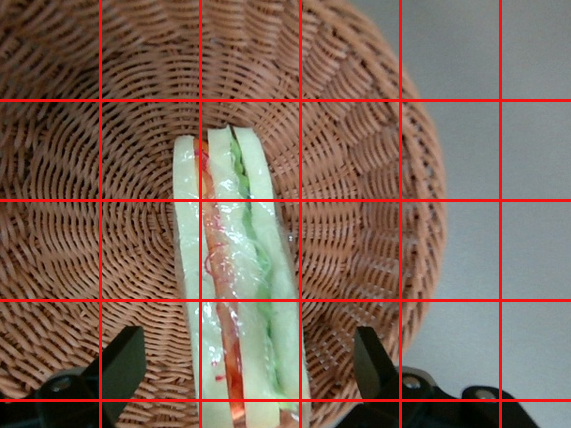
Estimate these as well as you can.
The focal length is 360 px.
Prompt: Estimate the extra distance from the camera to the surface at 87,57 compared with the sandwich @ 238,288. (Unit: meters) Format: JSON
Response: {"result_m": 0.061}

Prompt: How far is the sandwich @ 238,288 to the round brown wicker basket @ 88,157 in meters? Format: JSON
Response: {"result_m": 0.145}

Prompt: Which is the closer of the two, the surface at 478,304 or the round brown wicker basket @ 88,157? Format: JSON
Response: {"result": "round brown wicker basket @ 88,157"}

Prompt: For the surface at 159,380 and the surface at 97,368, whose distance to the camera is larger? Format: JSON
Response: {"result": "surface at 159,380"}

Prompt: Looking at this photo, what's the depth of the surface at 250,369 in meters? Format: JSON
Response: {"result_m": 0.134}

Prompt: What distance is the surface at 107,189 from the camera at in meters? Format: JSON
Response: {"result_m": 0.229}

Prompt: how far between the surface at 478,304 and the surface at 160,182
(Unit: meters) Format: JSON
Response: {"result_m": 0.246}

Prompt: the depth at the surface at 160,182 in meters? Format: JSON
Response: {"result_m": 0.229}

